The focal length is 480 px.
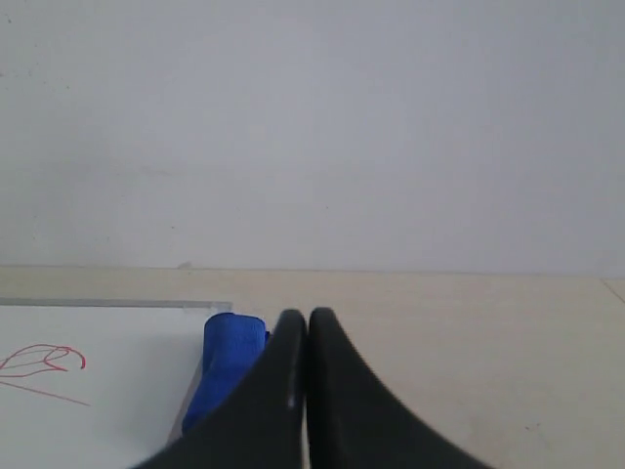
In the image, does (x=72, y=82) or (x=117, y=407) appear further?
(x=72, y=82)

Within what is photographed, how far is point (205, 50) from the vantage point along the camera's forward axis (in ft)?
1.90

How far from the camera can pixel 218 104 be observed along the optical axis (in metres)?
0.60

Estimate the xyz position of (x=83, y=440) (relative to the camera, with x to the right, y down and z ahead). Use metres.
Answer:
(-0.191, 0.190, 0.408)

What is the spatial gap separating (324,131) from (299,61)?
0.09 metres

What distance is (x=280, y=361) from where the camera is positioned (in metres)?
0.09

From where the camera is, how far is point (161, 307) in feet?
1.97

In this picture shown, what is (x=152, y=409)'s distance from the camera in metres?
0.44

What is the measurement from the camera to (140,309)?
596mm

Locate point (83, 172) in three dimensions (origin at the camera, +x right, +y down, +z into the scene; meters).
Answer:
(-0.306, -0.056, 0.652)

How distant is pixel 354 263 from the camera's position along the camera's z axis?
0.69m

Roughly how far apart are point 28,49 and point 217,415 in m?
0.66

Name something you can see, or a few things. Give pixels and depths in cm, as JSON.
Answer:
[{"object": "blue cloth", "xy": [220, 371], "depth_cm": 43.2}]

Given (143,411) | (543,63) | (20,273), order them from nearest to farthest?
(143,411) < (543,63) < (20,273)

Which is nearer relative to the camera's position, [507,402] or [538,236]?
[507,402]

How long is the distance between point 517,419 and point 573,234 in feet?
1.05

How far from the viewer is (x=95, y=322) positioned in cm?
57.0

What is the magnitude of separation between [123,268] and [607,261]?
0.68 m
